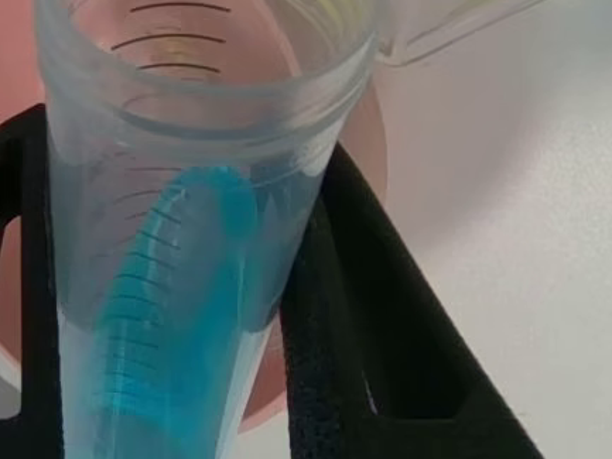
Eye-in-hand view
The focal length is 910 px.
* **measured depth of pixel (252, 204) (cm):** 10
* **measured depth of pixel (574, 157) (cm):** 26
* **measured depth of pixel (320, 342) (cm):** 9
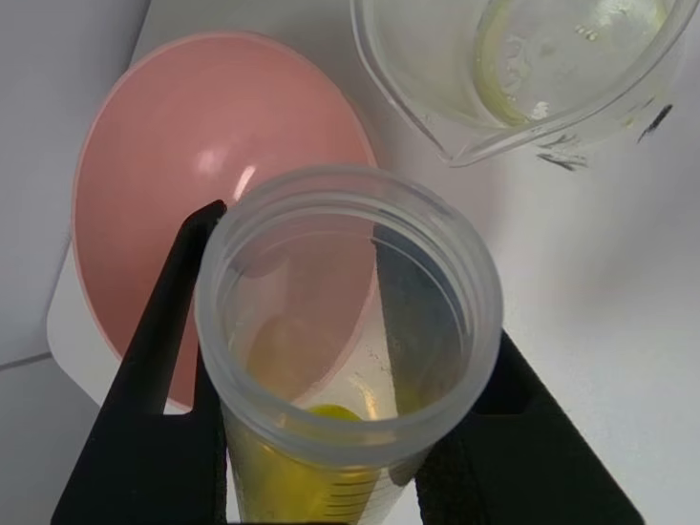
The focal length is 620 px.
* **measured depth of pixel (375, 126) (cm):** 29
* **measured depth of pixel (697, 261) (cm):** 24
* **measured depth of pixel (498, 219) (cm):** 27
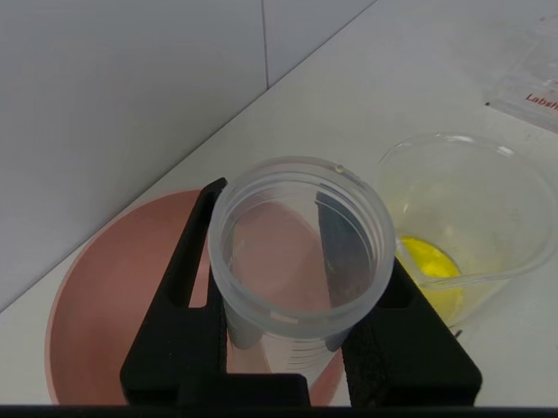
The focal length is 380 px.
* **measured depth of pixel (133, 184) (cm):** 30
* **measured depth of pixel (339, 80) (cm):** 40
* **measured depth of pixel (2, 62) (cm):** 18
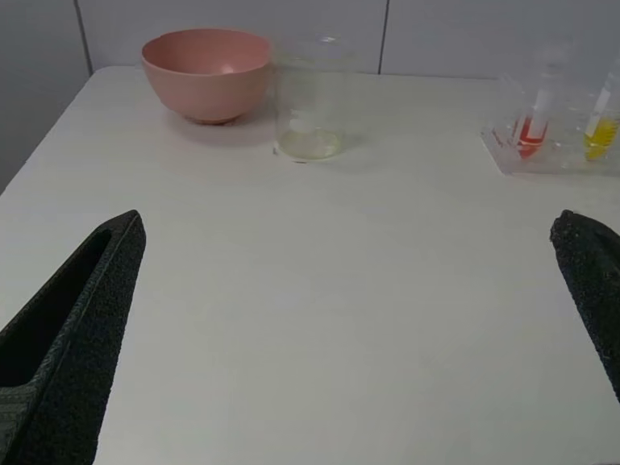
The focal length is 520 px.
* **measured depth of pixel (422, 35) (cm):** 70
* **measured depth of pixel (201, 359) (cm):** 35
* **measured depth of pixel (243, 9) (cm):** 68
